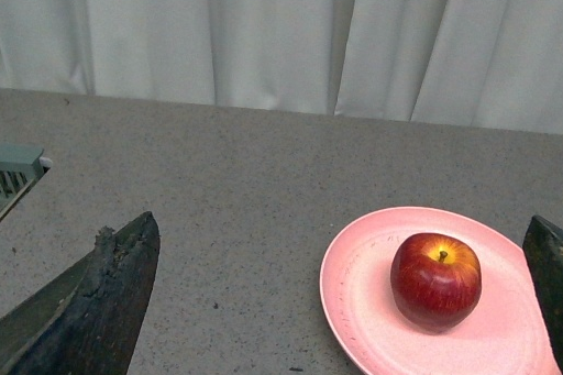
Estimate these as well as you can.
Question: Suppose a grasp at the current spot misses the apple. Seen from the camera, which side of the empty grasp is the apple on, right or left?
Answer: right

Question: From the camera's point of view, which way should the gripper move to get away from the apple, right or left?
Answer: left

